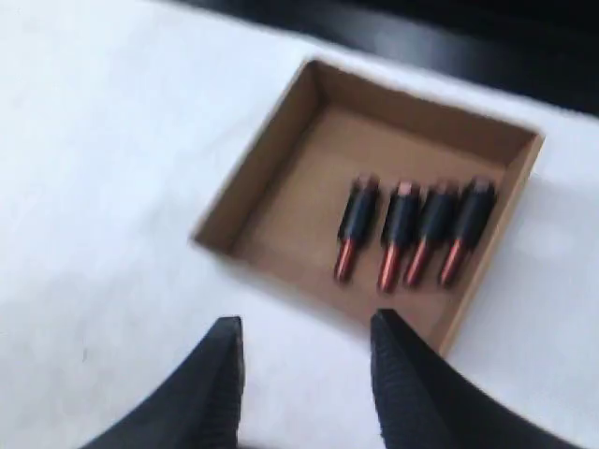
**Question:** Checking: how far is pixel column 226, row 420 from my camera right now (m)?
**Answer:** 0.096 m

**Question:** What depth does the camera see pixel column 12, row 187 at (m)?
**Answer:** 0.334 m

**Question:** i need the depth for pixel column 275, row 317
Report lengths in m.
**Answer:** 0.276 m

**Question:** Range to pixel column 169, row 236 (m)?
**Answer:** 0.306 m

